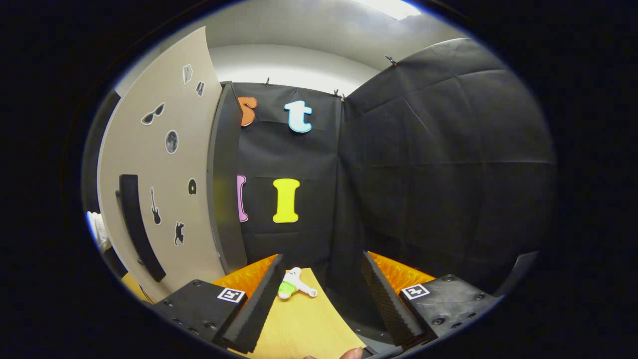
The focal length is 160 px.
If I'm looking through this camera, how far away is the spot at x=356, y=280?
79.8 centimetres
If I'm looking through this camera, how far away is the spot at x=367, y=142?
80.1 centimetres
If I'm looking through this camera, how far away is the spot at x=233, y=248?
47.6 centimetres
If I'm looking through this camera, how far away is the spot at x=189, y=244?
24.1 centimetres
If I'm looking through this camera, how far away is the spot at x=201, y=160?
32.5 centimetres
